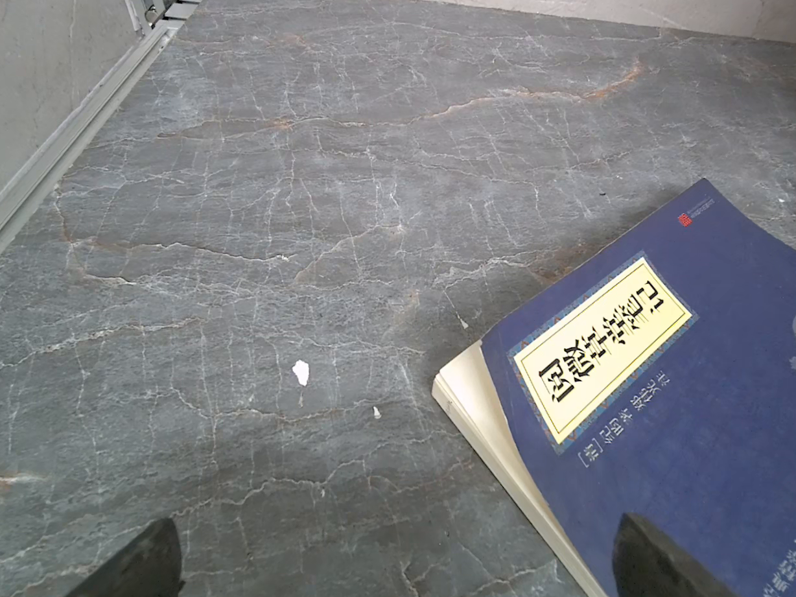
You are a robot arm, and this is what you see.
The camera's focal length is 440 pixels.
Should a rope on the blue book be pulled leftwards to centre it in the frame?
Yes

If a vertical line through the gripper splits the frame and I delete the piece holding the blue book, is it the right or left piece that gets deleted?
Right

